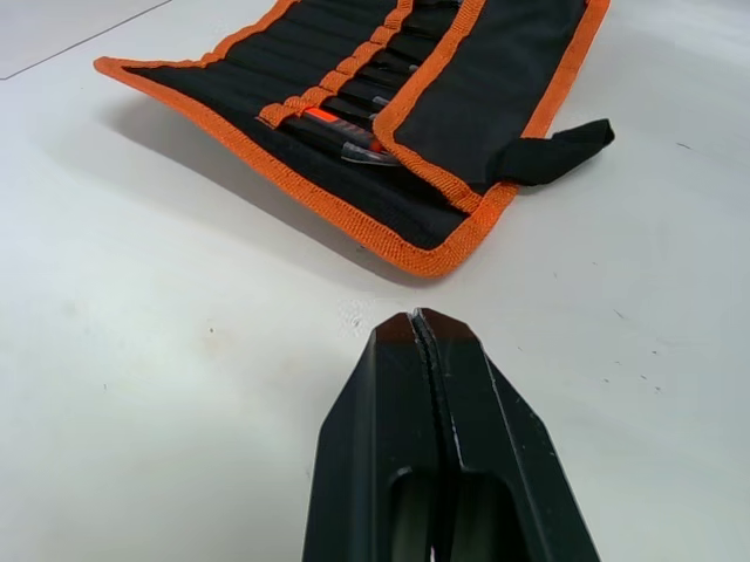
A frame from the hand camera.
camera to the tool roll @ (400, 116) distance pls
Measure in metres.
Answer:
The depth is 0.202 m.
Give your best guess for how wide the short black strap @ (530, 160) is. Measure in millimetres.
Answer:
About 16 mm, judging by the image.
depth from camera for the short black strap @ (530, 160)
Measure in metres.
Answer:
That's 0.186 m.
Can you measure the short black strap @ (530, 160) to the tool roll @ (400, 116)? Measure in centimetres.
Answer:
About 5.9 cm apart.
